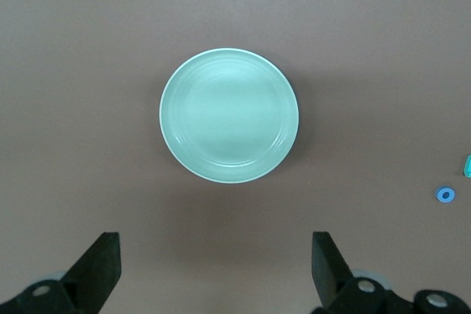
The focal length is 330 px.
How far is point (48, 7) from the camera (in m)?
0.46
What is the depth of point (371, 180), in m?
0.49
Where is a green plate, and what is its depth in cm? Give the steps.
Location: (228, 112)
Endpoints: (159, 115), (298, 115)
Apparent size = 298 - 159 = 139 px
Physical size ≈ 19.7 cm
Distance from the camera = focal length × physical size / apparent size = 330 × 19.7 / 139 = 46.8 cm
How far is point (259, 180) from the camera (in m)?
0.51
